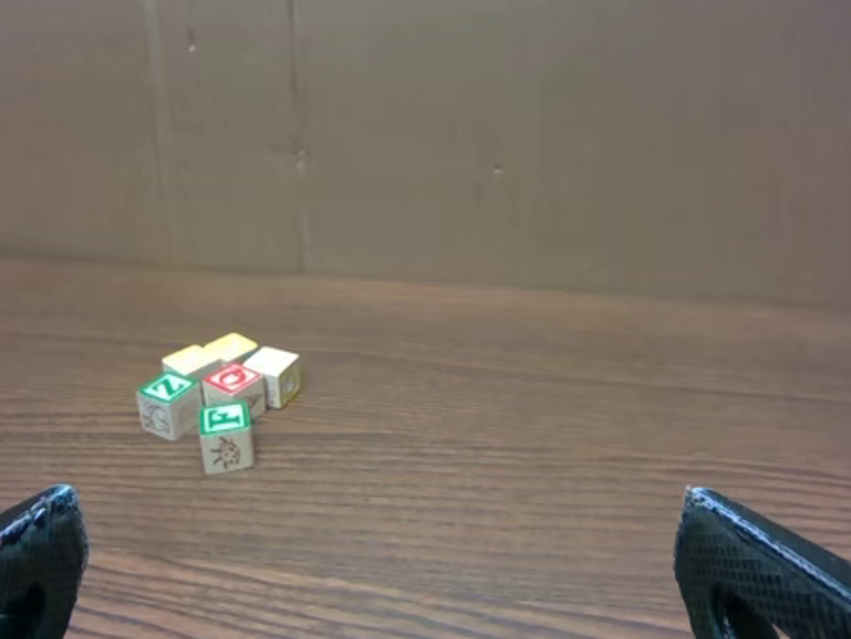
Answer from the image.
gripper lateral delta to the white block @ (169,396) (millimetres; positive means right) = -136
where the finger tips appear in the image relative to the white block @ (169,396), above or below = below
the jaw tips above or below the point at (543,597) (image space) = above
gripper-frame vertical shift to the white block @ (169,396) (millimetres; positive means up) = -152
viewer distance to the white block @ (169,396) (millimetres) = 396
